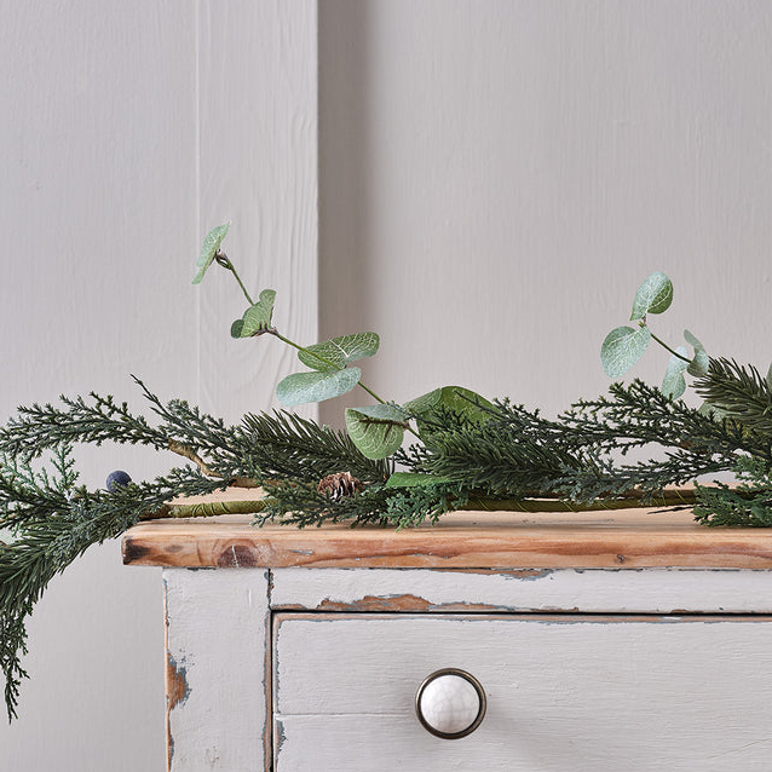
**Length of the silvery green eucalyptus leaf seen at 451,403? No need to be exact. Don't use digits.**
five centimetres

